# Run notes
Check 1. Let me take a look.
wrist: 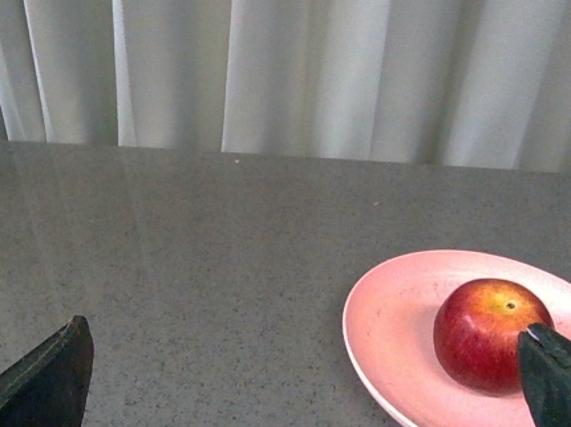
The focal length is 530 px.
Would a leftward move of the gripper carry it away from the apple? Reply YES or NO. YES
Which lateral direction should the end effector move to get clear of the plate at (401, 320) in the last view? Left
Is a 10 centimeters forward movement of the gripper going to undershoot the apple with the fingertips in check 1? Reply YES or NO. YES
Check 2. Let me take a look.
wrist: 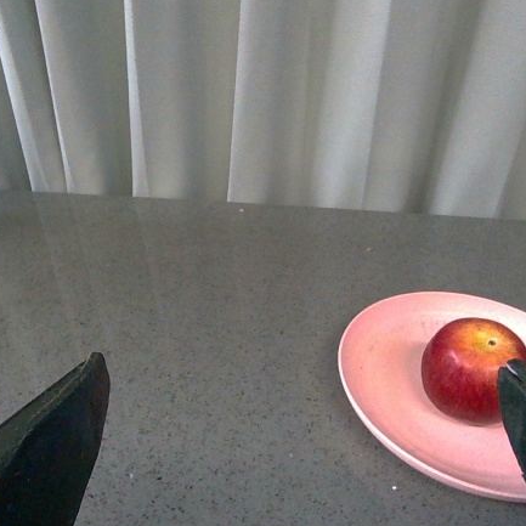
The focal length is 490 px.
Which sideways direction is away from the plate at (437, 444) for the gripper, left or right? Left
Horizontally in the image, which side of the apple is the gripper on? Left
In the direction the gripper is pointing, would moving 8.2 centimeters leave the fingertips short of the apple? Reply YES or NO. YES
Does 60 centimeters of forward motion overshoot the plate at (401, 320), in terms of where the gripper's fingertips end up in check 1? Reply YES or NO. YES
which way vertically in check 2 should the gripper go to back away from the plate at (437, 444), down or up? Up
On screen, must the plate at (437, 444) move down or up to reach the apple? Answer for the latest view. Up
